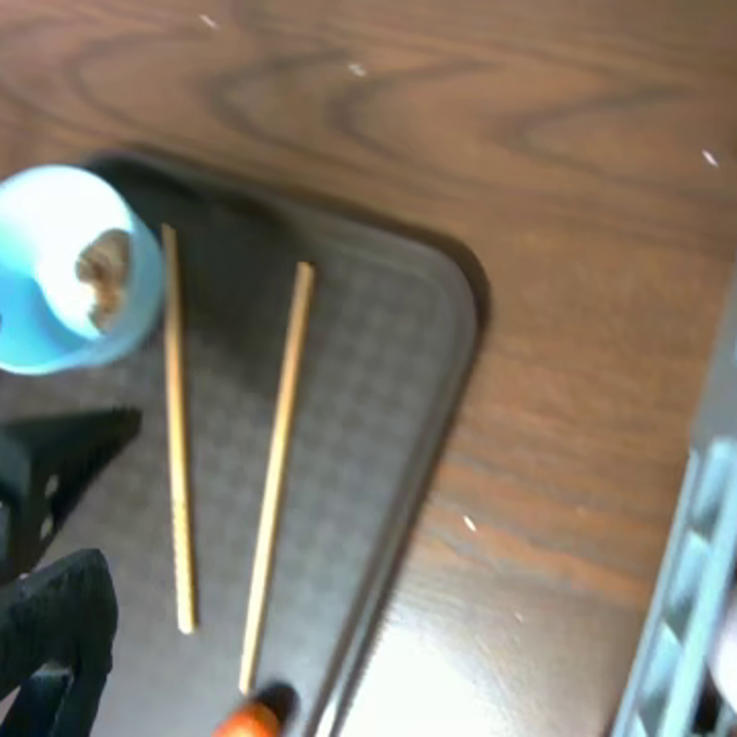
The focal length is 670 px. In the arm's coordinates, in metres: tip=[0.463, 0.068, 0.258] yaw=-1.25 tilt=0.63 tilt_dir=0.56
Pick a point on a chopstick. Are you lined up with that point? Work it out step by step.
Chopstick: pixel (279, 451)
Spot straight below the gripper: (555, 522)
Error right in the picture ≈ -0.157 m
Error up in the picture ≈ 0.038 m
Picture right, in the arm's axes = (cos(yaw), sin(yaw)) = (cos(-1.25), sin(-1.25)) = (0.315, -0.949)
Picture up, in the arm's axes = (-sin(yaw), cos(yaw)) = (0.949, 0.315)
Move = error right × picture right + error up × picture up = -0.157 × (0.315, -0.949) + 0.038 × (0.949, 0.315) = (-0.013, 0.161) m
Goal = tip + move = (0.463, 0.068) + (-0.013, 0.161) = (0.450, 0.229) m
Distance to move = √((-0.013)² + 0.161²) = 0.162 m
Lined up (within 0.02 m)? 0.162 ≥ 0.02, so no
